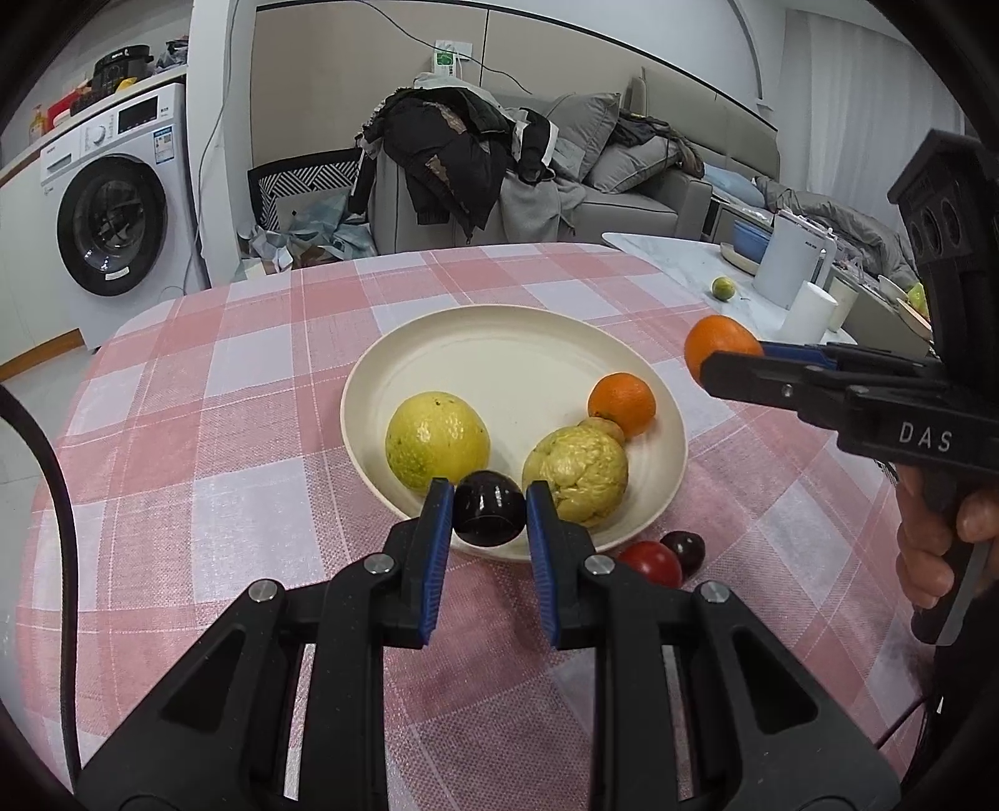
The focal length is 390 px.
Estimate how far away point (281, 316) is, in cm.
29.9
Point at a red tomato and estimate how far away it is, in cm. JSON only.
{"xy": [651, 562], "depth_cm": 13.7}
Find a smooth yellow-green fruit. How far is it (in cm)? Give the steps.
Pixel: (436, 438)
Edges: (387, 459), (481, 420)
Apparent span = sqrt((481 - 387)^2 + (459 - 420)^2) = 102 px
True span ≈ 4.5 cm
Depth = focal length * true span / apparent span = 390 * 4.5 / 102 = 17.2 cm
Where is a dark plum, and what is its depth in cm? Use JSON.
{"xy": [489, 516], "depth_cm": 11.1}
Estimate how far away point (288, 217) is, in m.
1.388
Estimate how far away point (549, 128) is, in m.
1.083
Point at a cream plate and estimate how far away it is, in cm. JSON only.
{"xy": [662, 400], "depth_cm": 22.5}
